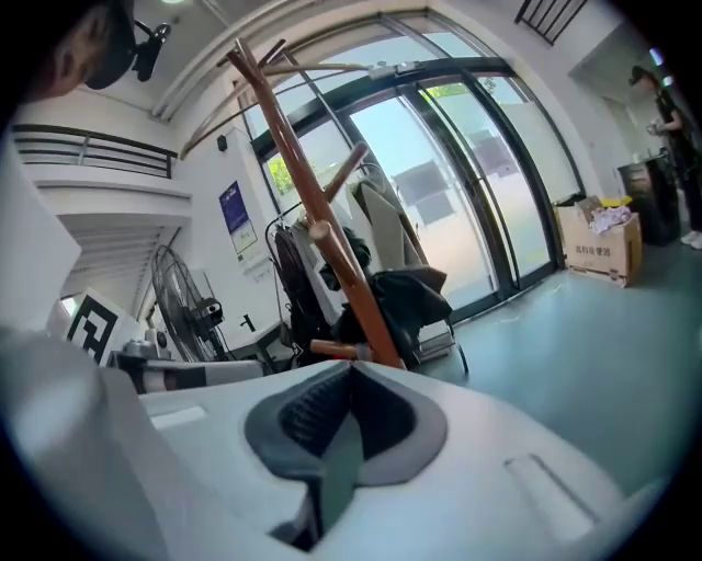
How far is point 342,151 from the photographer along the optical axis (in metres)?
1.32

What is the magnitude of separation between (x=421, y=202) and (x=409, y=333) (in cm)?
137.2

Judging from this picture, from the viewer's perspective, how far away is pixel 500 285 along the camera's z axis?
1.22m

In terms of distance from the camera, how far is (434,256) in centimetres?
133.5

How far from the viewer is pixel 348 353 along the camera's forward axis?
20.5cm

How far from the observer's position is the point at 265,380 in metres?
0.07

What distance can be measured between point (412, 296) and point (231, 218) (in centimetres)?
169.7

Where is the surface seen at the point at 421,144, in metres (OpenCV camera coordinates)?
(0.604, -1.213, 1.155)

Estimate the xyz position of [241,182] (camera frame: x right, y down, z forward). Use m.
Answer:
(-0.998, -0.887, 1.193)

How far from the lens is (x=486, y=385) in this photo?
70.1cm

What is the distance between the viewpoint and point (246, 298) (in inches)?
54.58

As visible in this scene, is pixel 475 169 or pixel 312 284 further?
pixel 475 169

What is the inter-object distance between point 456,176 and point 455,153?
21.6 cm

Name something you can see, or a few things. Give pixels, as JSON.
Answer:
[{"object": "pole", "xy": [329, 252]}]

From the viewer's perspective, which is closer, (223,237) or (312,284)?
(312,284)

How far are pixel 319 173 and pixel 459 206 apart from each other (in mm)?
1291

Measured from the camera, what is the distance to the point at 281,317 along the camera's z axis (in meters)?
1.26

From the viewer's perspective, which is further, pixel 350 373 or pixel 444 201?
pixel 444 201
